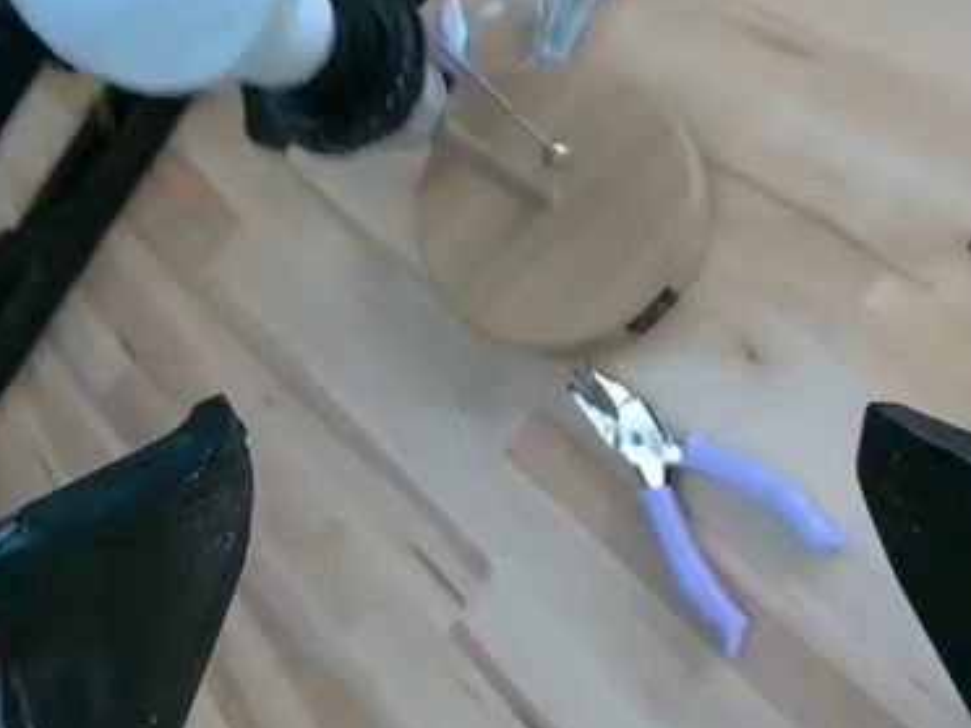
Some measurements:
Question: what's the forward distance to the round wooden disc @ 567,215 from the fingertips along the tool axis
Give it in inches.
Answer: About 11.6 in along the axis.

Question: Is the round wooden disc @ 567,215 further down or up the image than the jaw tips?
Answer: In the image, the round wooden disc @ 567,215 appears further up.

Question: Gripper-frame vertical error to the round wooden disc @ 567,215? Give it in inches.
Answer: The gripper should go 2.0 in down.

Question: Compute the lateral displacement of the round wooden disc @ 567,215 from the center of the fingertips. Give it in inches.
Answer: My estimate is 1.1 in to the right.

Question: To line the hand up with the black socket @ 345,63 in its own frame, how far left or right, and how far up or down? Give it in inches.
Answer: Go 2.5 in to the left and 1.0 in up.

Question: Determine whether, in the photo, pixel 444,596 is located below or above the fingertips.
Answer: In the photo, pixel 444,596 is below the fingertips.

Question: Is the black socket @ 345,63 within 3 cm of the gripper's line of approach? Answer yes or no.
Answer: no

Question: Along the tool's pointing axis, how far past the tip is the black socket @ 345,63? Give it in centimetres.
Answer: 23.2 cm ahead.

